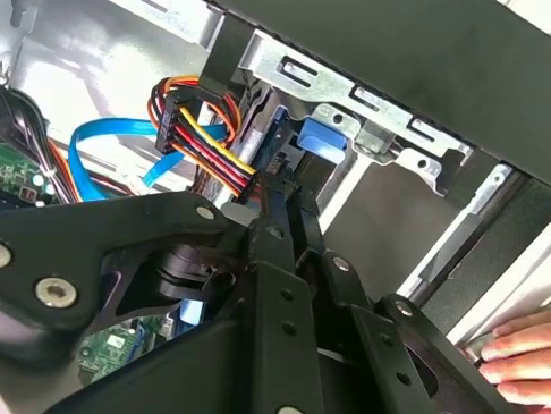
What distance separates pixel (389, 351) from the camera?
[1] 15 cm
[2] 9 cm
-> 2
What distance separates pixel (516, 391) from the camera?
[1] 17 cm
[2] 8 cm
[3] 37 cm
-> 3
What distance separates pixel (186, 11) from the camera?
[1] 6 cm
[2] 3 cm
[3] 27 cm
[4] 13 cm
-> 4
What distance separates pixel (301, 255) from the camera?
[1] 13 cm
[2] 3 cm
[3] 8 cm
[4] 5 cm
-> 1
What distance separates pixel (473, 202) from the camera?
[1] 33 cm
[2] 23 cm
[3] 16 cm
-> 3
